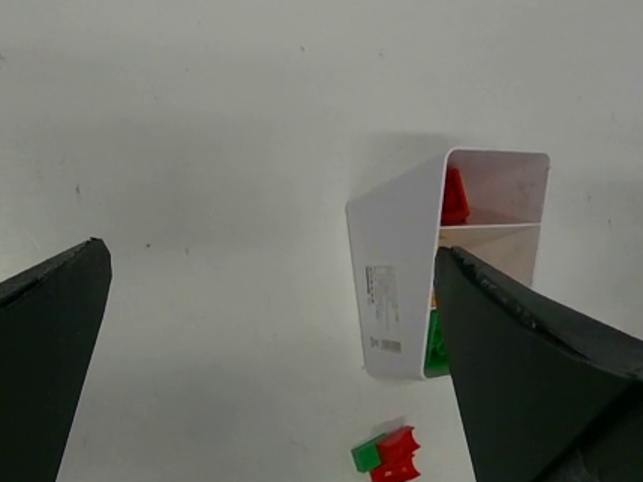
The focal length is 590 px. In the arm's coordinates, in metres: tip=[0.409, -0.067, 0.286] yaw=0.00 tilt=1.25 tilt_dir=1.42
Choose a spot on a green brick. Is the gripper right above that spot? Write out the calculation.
Green brick: pixel (366, 458)
Going straight down, the gripper lands at: (113, 336)
Gap right in the picture ≈ 0.188 m
Gap up in the picture ≈ -0.080 m
Picture right, in the arm's axes = (cos(yaw), sin(yaw)) = (cos(0.00), sin(0.00)) = (1.000, 0.000)
Picture up, in the arm's axes = (-sin(yaw), cos(yaw)) = (0.000, 1.000)
Move = gap right · picture right + gap up · picture up = 0.188 · (1.000, 0.000) + (-0.080) · (0.000, 1.000) = (0.188, -0.080) m
Target = tip + move = (0.409, -0.067) + (0.188, -0.080) = (0.597, -0.147) m
Length of the move = √(0.188² + (-0.080)²) = 0.204 m
Lined up (within 0.02 m)? 0.204 ≥ 0.02, so no
